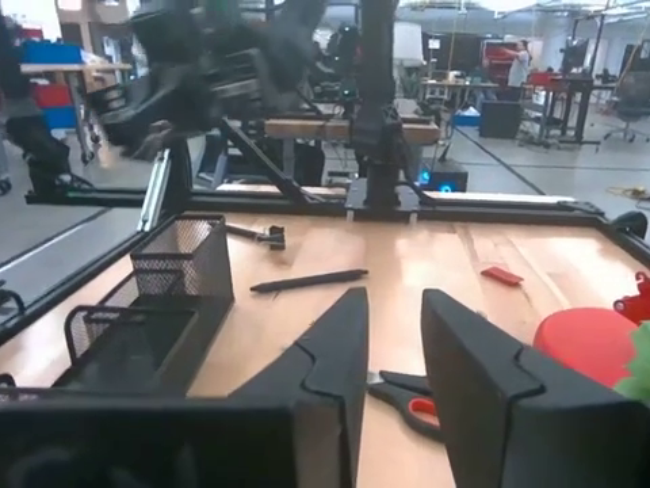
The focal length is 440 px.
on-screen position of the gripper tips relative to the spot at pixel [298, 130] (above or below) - below
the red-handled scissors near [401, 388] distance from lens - 343 mm
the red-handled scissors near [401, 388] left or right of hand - right
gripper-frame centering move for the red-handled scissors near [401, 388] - right 24 mm / down 173 mm
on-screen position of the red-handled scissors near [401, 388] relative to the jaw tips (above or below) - below
